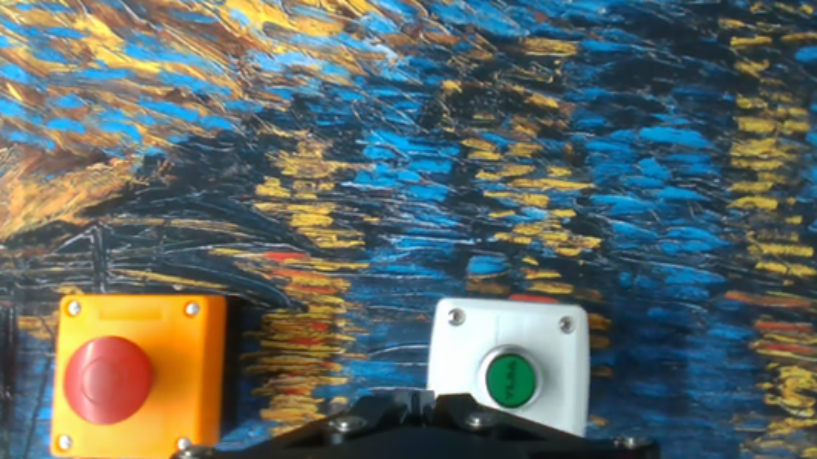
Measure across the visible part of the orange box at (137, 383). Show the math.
Actual span ≈ 7.8 cm
Edge pixels: (135, 458), (140, 295)
Apparent span = √((140 - 135)² + (458 - 295)²) = 163 px
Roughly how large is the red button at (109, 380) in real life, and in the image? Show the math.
Actual span ≈ 3.9 cm
Edge pixels: (65, 380), (152, 380)
Apparent span = 152 - 65 = 87 px
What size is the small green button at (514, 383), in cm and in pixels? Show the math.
Actual span ≈ 2.3 cm
Edge pixels: (493, 362), (530, 399)
Apparent span = √((530 - 493)² + (399 - 362)²) = 52 px
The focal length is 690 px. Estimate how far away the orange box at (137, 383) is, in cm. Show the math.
Depth = focal length · actual span / apparent span = 690 · 7.8 / 163 = 33.0 cm
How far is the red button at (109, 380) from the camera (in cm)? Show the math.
Depth = focal length · actual span / apparent span = 690 · 3.9 / 87 = 30.9 cm
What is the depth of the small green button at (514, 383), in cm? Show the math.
Depth = focal length · actual span / apparent span = 690 · 2.3 / 52 = 30.5 cm
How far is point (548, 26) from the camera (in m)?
0.420
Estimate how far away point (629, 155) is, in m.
0.409
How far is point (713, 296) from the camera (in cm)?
39.8
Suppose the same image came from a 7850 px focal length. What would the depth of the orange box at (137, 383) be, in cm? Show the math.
Depth = focal length · actual span / apparent span = 7850 · 7.8 / 163 = 375.6 cm
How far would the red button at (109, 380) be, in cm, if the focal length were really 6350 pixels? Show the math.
Depth = focal length · actual span / apparent span = 6350 · 3.9 / 87 = 284.7 cm
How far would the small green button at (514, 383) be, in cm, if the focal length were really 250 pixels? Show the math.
Depth = focal length · actual span / apparent span = 250 · 2.3 / 52 = 11.1 cm
